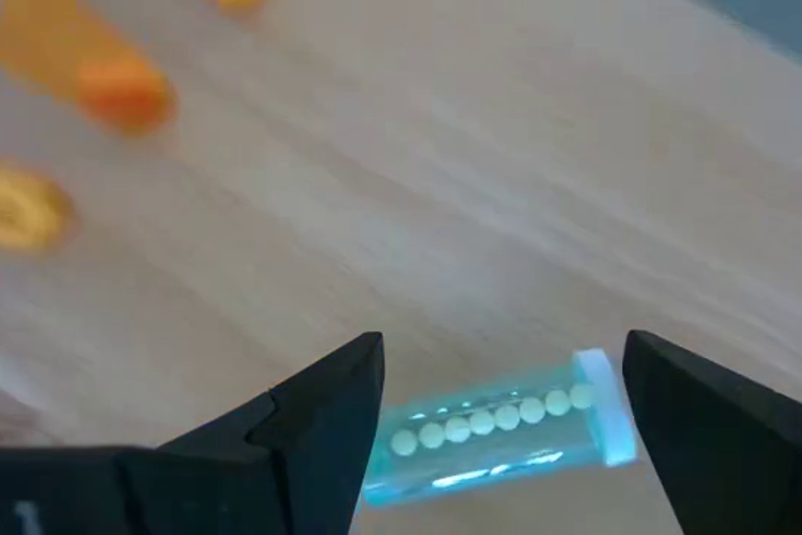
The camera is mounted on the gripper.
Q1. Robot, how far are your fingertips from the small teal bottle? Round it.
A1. 3 cm.

